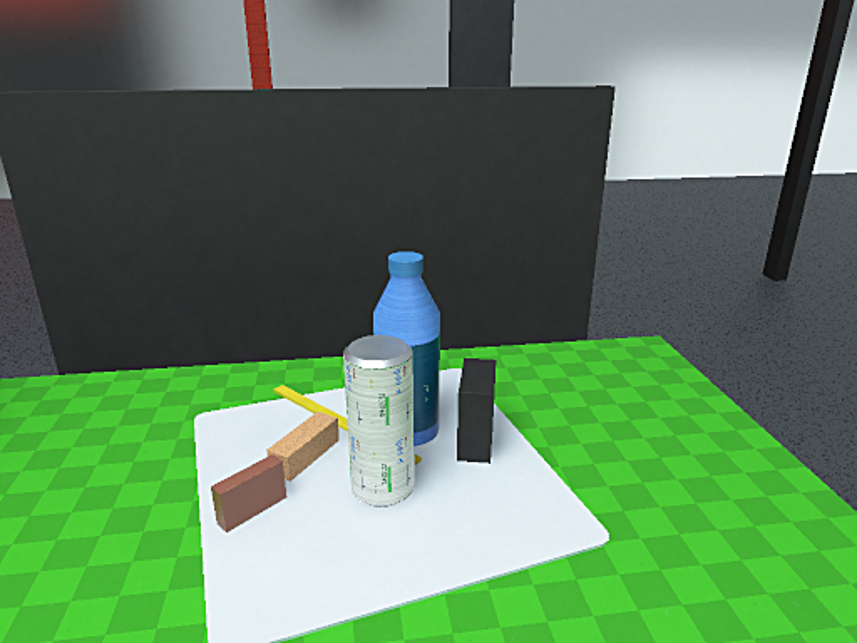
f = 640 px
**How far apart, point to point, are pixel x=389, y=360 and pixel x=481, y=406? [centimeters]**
11.9 centimetres

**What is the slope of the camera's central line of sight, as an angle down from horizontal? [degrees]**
24 deg

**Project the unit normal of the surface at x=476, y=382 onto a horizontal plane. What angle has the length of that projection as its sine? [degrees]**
0 deg

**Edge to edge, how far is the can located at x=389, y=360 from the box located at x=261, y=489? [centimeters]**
5.4 centimetres

